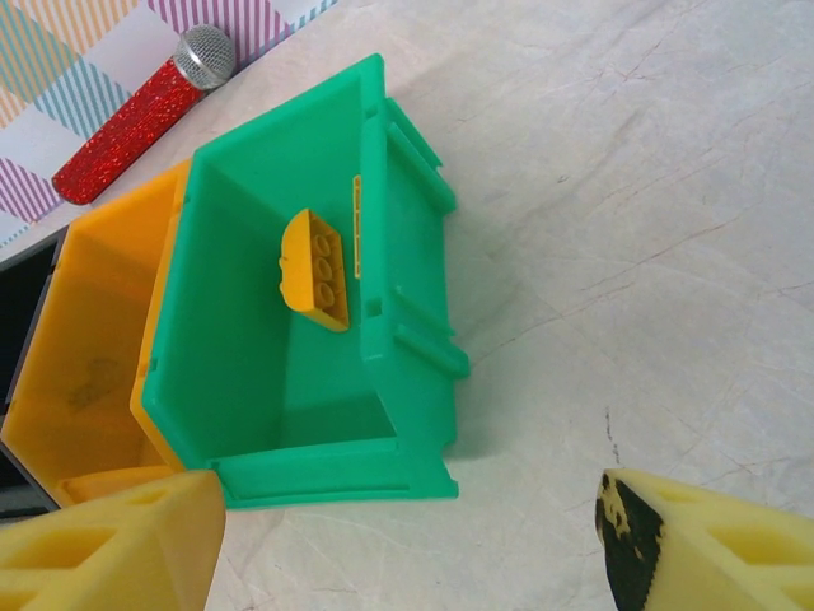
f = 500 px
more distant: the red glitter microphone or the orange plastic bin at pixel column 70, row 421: The red glitter microphone
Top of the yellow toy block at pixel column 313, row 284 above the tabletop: 4 centimetres
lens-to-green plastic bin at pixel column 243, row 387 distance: 25 centimetres
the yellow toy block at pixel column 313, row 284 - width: 3 centimetres
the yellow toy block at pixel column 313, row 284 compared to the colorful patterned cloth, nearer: The yellow toy block
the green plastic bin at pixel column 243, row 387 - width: 13 centimetres
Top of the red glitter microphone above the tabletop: 4 centimetres
